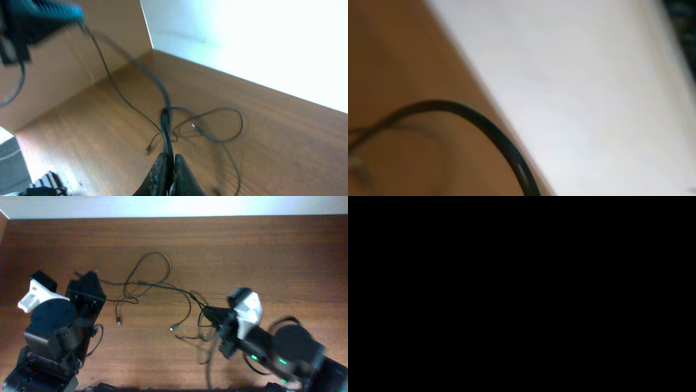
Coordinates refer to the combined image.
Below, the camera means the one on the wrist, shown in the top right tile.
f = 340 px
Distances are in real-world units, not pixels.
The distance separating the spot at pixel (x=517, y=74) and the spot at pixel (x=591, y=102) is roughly 16 cm.
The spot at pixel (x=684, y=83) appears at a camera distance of 58 cm.
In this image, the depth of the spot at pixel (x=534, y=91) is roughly 71 cm.
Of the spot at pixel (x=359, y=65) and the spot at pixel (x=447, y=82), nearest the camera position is the spot at pixel (x=359, y=65).
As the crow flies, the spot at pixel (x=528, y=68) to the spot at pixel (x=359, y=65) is 30 cm.
